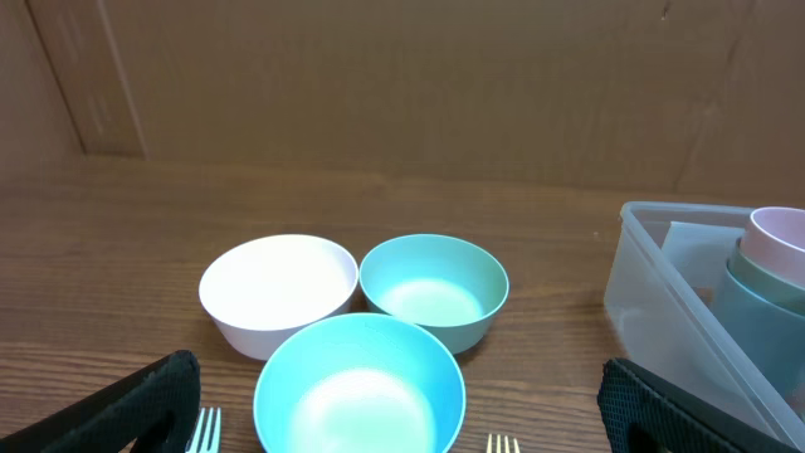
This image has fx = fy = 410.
The planar move that aligns the end effector with the blue bowl at <359, 391> is 3.0 cm left and 15.1 cm down.
To reach the green cup at <434, 281>, the hand has to go right.
The lateral offset of the pale pink cup at <772, 243> from the gripper fingertips is 22.4 cm right.
